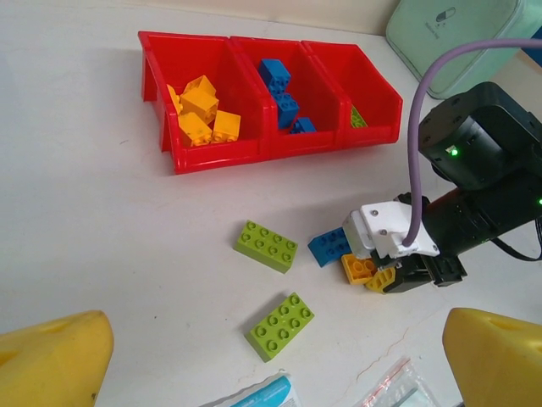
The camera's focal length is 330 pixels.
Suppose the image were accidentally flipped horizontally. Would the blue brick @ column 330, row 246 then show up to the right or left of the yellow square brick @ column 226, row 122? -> left
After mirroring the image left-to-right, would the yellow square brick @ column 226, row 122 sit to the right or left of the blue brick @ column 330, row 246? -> right
